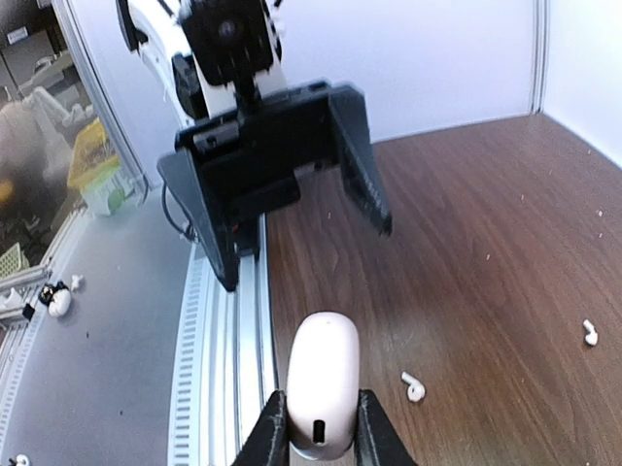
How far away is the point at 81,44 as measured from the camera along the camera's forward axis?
0.470m

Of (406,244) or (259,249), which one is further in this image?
(259,249)

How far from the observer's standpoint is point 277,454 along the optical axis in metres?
0.063

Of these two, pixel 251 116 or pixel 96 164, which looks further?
pixel 96 164

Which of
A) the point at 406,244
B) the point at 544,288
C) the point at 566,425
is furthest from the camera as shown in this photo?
the point at 406,244

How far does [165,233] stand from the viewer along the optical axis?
0.571 metres

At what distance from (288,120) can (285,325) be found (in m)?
0.271

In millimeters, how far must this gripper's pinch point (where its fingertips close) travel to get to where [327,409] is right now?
19

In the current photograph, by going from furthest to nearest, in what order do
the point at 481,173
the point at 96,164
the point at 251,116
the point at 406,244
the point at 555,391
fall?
the point at 96,164
the point at 481,173
the point at 406,244
the point at 555,391
the point at 251,116

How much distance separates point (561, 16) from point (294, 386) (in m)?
0.884

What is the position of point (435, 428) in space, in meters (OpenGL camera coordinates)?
(0.112, -0.185, -0.256)

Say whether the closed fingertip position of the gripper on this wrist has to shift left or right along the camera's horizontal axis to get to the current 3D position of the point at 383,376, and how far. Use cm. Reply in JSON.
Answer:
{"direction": "right", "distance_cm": 6.7}

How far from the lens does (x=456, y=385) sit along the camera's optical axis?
0.282 m

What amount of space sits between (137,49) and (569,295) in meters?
0.684

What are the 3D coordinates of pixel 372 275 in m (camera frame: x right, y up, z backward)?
(0.072, -0.056, -0.411)

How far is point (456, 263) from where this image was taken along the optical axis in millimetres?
396

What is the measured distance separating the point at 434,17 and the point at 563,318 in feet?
1.994

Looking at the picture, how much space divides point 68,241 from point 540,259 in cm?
93.1

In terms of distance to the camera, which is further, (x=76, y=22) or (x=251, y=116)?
(x=76, y=22)

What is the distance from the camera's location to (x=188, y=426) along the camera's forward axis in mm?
296

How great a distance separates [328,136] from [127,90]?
1.945ft

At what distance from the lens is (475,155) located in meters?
0.567

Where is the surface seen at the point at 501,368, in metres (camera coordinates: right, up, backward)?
(0.191, -0.141, -0.282)

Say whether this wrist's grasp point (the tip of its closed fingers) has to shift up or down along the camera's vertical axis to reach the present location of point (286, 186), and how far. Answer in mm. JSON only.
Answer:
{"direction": "up", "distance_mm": 82}

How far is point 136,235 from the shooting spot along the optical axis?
58.8 cm

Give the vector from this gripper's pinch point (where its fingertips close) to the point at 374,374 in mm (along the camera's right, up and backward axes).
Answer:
(59, -92, -221)

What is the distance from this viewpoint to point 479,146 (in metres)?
0.589
